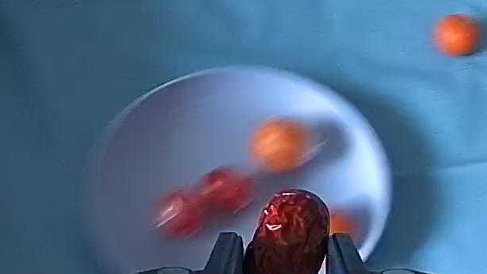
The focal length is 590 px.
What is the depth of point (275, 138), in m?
0.397
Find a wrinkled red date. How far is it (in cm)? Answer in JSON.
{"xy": [285, 256], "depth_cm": 13.7}
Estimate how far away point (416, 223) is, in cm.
39.2
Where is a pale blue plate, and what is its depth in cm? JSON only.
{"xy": [192, 123], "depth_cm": 42.8}
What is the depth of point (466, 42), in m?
0.485
